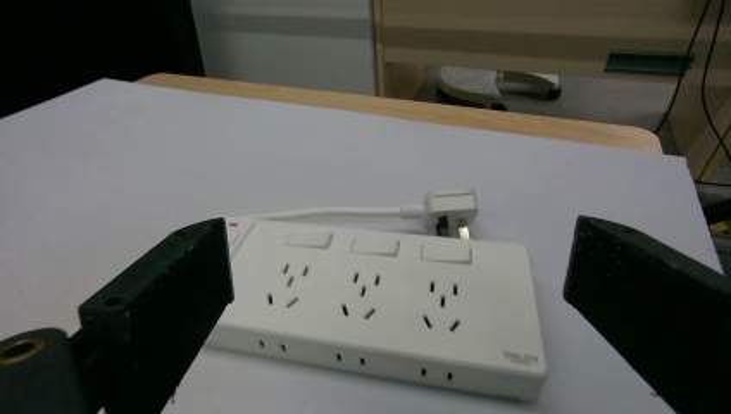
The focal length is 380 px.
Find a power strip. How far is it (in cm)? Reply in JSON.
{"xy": [380, 304], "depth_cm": 20.3}
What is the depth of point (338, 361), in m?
0.195
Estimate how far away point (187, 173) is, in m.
0.371
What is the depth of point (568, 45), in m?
1.218
